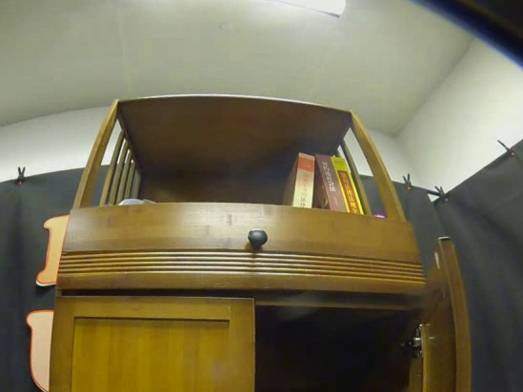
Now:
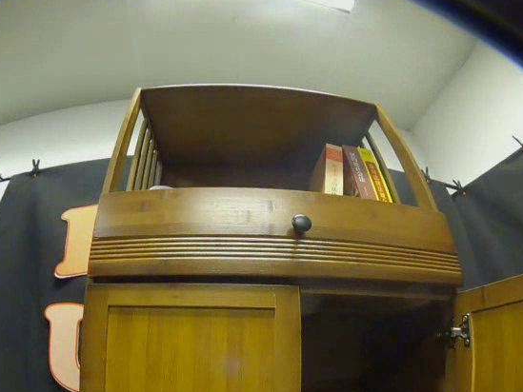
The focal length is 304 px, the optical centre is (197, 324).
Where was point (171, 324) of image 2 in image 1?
[132, 335]
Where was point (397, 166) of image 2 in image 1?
[370, 174]
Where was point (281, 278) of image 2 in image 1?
[237, 291]
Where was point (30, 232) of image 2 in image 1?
[14, 240]
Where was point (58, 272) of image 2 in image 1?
[39, 280]
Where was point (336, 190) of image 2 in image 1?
[305, 201]
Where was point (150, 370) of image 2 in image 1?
[112, 378]
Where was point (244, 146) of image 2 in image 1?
[220, 156]
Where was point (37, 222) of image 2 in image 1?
[21, 229]
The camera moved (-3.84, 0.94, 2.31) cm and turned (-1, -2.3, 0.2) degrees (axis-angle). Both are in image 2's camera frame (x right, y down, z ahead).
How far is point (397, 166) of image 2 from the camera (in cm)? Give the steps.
Same point in image 1: (370, 174)
Lens distortion: too large to triangulate
Depth ≈ 73.6 cm
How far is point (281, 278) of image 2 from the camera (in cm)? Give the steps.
Same point in image 1: (237, 291)
Lens distortion: too large to triangulate
Depth ≈ 37.1 cm
